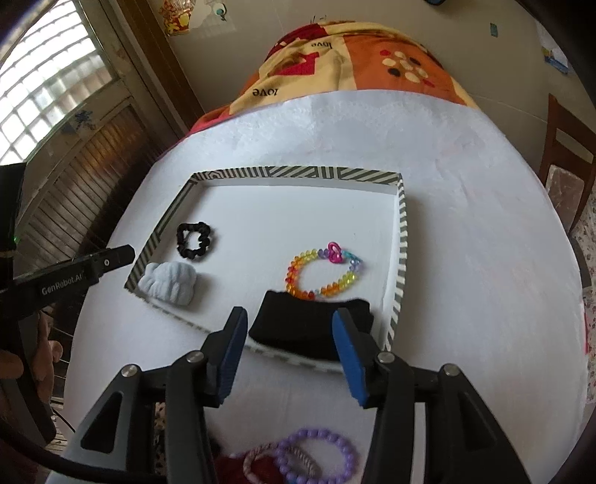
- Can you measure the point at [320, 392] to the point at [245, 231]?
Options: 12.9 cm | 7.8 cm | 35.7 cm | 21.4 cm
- 21.4 cm
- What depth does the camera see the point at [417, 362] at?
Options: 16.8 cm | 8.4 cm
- 16.8 cm
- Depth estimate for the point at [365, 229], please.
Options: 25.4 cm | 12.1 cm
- 25.4 cm
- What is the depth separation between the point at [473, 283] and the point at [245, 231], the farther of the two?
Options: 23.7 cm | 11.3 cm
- 11.3 cm
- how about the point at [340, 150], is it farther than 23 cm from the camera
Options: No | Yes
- Yes
